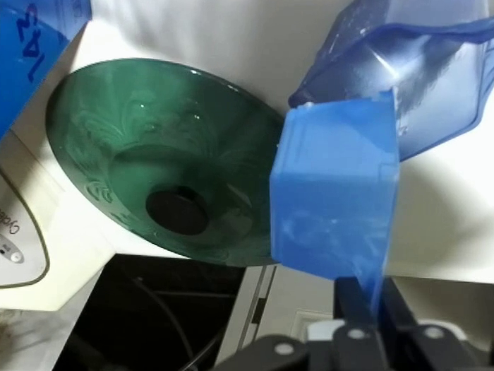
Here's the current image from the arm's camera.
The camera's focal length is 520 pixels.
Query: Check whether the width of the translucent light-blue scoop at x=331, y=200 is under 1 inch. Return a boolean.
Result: false
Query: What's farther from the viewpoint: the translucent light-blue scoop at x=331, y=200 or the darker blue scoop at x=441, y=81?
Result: the darker blue scoop
